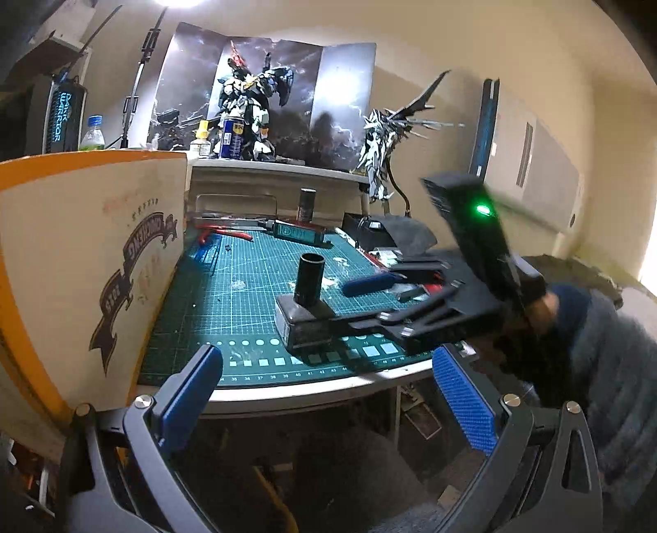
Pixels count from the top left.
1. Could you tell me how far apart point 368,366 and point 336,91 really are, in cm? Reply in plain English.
The Euclidean distance from point 368,366 to point 336,91 measures 66.0 cm.
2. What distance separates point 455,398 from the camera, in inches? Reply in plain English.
The range from the camera to point 455,398 is 3.3 in.
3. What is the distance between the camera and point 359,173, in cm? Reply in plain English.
Point 359,173 lies at roughly 58.1 cm from the camera.
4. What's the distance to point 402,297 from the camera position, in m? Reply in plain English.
The range from the camera to point 402,297 is 0.327 m.
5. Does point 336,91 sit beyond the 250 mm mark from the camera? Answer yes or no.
Yes.
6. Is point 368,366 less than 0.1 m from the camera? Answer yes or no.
No.
